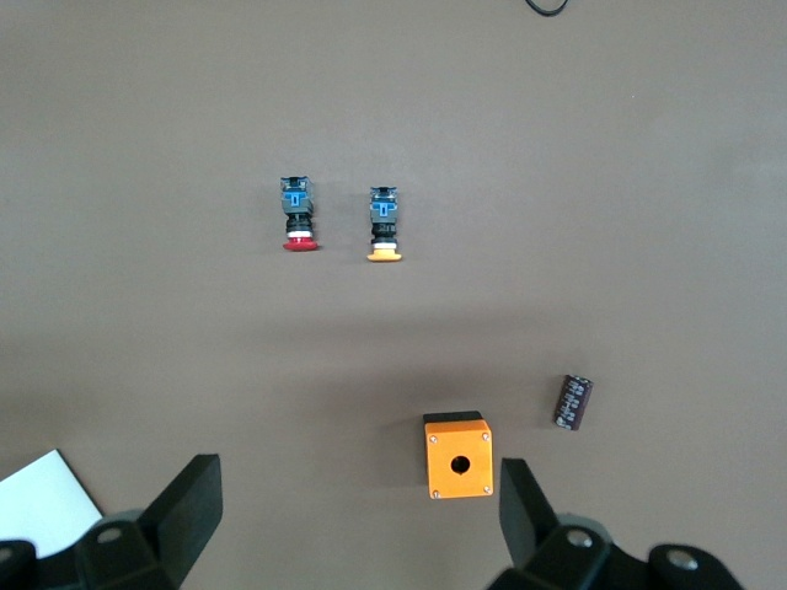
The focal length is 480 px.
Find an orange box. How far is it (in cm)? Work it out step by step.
Pixel: (460, 467)
Edges: (456, 412), (462, 496)
Size in the image = sqrt((462 - 456)^2 + (496 - 412)^2) = 84 px
Actual size: about 9.5 cm
Distance = focal length * actual size / size in the image = 480 * 9.5 / 84 = 54.3 cm
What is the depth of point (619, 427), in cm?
59.5
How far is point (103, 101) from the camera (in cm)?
53.5
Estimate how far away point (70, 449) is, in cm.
58.0
